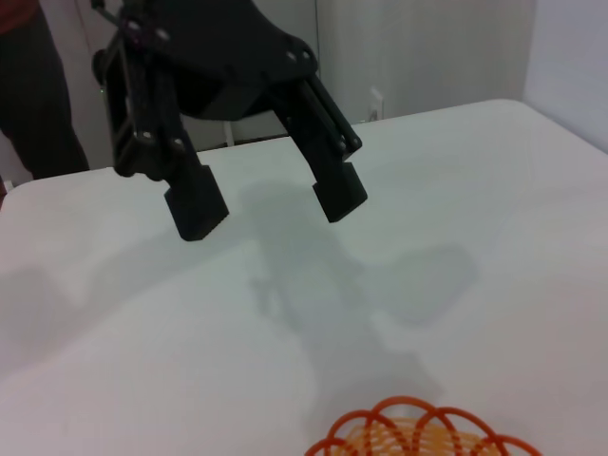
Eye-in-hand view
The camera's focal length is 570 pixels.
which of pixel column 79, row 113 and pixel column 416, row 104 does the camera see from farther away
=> Pixel column 79, row 113
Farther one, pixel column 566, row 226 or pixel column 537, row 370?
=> Pixel column 566, row 226
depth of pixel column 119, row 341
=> Approximately 40 centimetres
